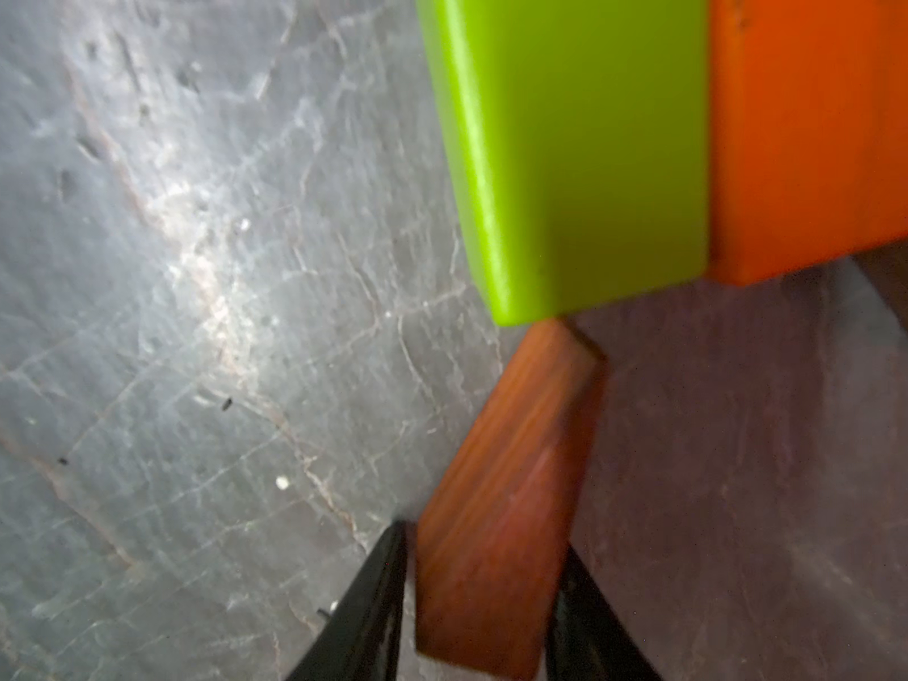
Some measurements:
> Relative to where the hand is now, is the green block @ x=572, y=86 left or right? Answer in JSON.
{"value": "right"}
